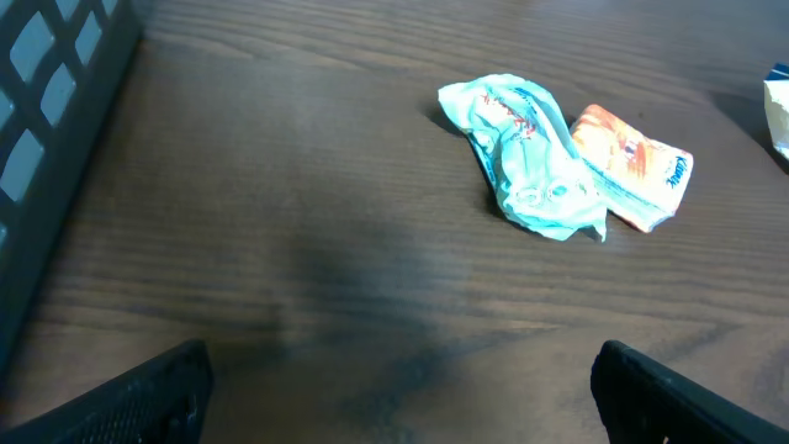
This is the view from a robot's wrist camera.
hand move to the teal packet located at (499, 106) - right 5.9 cm; up 3.2 cm; forward 16.1 cm
